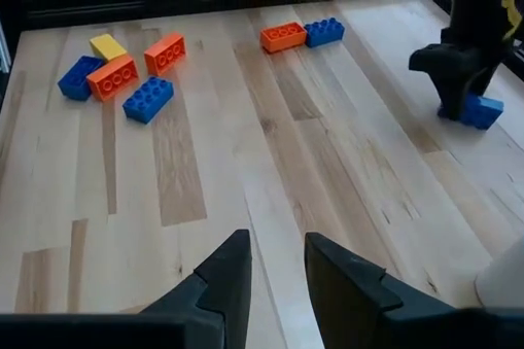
(1) Report the longest visible dimension of the orange block @ [115, 75]. Report lengths in mm.
Solution: Approximately 69 millimetres.
